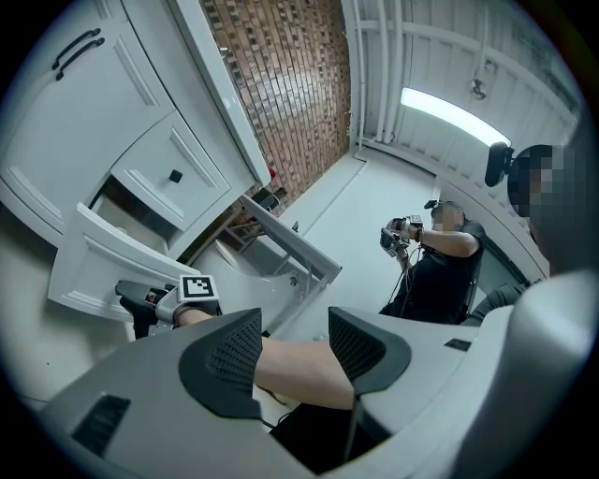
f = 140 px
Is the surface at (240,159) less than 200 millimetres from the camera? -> No.
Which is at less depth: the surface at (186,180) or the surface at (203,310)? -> The surface at (203,310).
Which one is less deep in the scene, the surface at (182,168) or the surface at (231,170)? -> The surface at (182,168).
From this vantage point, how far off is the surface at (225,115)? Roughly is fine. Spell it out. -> Two hundred seventy-three millimetres.
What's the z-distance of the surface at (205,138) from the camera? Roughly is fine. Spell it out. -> Two hundred eighty-eight millimetres.
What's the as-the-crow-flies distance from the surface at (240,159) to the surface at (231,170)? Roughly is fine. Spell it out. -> Forty-five millimetres.
